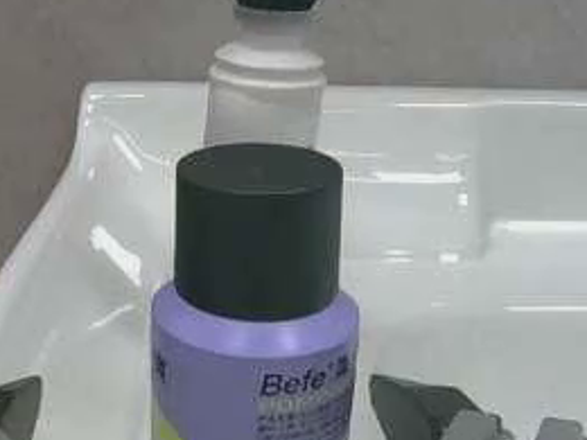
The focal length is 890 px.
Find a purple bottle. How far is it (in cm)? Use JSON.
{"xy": [253, 326], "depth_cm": 17.0}
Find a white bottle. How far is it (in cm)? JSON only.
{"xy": [267, 77], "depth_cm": 28.5}
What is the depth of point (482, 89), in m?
0.479
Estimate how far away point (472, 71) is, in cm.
48.0
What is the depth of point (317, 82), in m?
0.292
